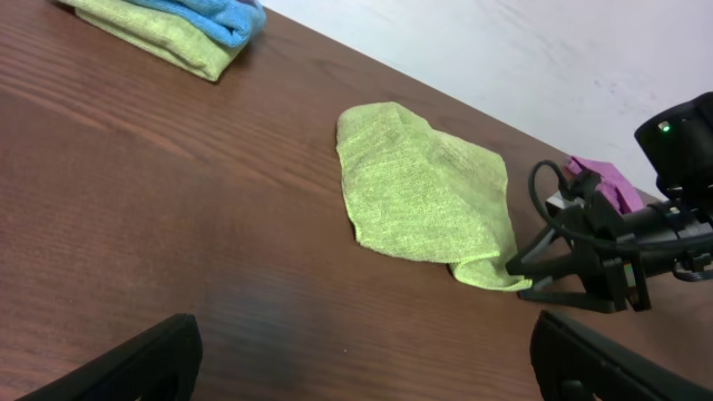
How much reach is still needed along the approach axis to get level with the cloth @ (425,182) in m? Round it. Format: JSON
=> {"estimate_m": 0.24}
